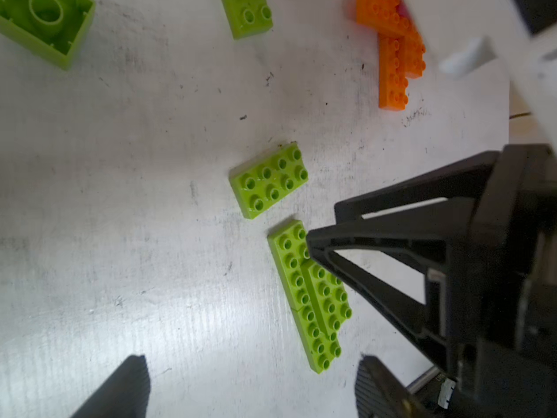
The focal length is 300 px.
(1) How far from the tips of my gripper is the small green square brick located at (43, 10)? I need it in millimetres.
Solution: 172 millimetres away.
